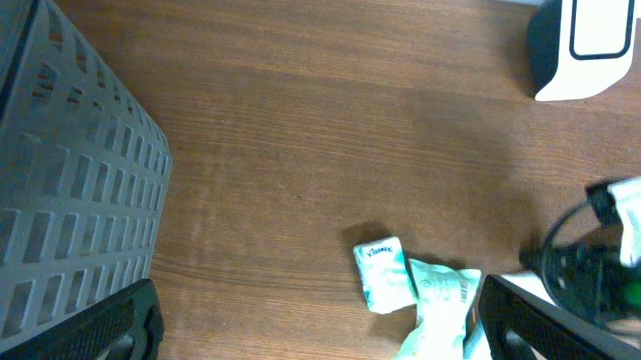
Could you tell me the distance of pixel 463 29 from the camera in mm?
447

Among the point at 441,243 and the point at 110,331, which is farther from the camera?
the point at 441,243

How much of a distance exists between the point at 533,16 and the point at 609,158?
0.696 feet

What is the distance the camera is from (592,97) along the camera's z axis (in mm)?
437

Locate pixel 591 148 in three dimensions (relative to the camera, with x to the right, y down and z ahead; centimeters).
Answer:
(35.5, -4.3, 42.4)

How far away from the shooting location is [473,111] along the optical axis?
0.427 m

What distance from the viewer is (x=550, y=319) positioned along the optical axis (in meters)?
0.068

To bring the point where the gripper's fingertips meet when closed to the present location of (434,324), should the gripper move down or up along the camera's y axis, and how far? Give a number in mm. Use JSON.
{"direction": "down", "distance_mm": 118}

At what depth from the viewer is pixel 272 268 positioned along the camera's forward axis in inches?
15.07

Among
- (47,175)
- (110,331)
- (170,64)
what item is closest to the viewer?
(110,331)

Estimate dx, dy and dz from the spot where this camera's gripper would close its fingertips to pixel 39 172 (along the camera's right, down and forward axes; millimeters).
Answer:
(-151, -38, 77)

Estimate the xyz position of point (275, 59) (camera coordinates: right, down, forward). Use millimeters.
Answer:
(-61, -162, 430)

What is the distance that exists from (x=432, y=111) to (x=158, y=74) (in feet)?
1.182

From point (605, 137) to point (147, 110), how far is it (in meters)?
0.600

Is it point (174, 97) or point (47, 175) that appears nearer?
point (47, 175)

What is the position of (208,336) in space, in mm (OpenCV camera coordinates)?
(-129, 177, 367)

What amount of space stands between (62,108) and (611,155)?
58.0 cm

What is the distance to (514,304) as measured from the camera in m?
0.076

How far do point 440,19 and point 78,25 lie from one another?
1.605ft

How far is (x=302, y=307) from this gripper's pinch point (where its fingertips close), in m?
0.303

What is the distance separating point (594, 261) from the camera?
0.295 meters

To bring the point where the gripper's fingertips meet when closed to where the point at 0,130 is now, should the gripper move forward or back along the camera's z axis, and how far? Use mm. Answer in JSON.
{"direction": "forward", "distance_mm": 49}

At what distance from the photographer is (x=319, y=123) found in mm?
417

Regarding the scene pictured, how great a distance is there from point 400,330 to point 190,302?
9.61 inches

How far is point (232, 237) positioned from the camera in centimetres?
38.8

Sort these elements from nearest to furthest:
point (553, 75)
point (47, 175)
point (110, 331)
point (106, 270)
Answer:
point (110, 331) → point (47, 175) → point (106, 270) → point (553, 75)
